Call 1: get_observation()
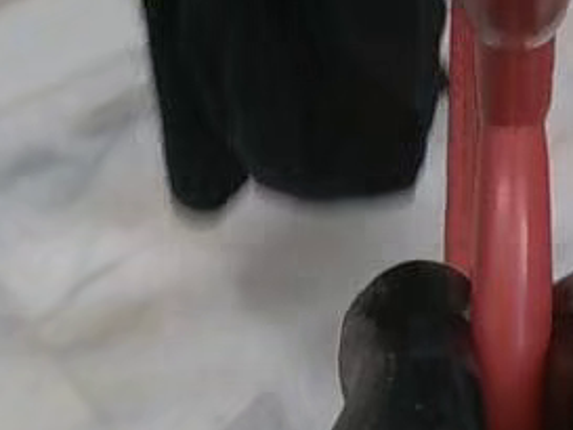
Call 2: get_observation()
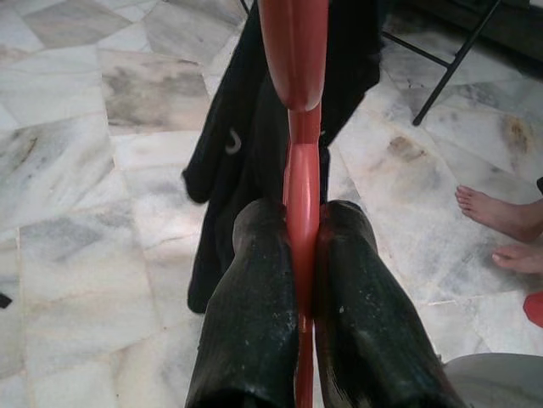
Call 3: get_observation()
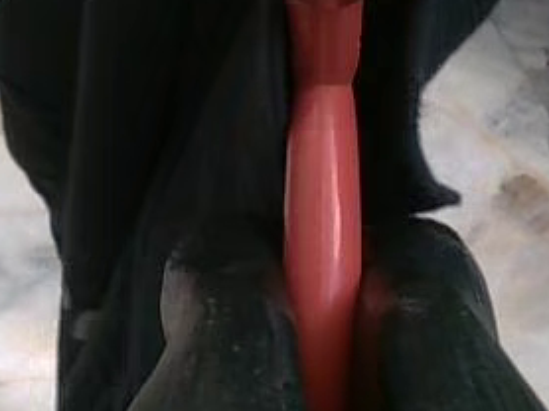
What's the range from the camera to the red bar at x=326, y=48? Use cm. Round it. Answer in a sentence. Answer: The red bar at x=326, y=48 sits 9 cm from the camera.
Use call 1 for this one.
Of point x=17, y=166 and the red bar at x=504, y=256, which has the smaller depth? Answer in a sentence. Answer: In the depth comparison of point x=17, y=166 and the red bar at x=504, y=256, the closer one is the red bar at x=504, y=256.
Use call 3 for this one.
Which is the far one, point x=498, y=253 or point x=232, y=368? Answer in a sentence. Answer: Given point x=498, y=253 and point x=232, y=368, the farther one from the lens is point x=498, y=253.
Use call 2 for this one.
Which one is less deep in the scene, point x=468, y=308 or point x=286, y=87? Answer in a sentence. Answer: Of point x=468, y=308 and point x=286, y=87, the lower depth value goes to point x=286, y=87.
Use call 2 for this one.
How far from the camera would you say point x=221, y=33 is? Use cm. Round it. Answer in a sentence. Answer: Point x=221, y=33 appears at a camera distance of 119 cm.
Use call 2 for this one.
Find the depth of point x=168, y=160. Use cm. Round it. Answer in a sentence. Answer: Relative to the camera, point x=168, y=160 sits at a depth of 93 cm.
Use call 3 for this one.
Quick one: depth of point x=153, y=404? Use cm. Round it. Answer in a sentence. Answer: Looking through the camera, point x=153, y=404 is about 6 cm away.
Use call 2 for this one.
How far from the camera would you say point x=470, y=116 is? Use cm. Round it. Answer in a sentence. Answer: Point x=470, y=116 is at a depth of 113 cm.
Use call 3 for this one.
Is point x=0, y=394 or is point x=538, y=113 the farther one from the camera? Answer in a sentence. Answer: Depth comparison of point x=0, y=394 and point x=538, y=113: the farther is point x=538, y=113.
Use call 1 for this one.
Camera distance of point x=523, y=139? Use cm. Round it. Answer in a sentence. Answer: The picture puts point x=523, y=139 at a depth of 9 cm.
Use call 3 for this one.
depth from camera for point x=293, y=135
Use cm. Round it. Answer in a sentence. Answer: The scene depth at point x=293, y=135 is 9 cm.
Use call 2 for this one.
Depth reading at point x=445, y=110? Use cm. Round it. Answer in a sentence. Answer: Relative to the camera, point x=445, y=110 sits at a depth of 113 cm.
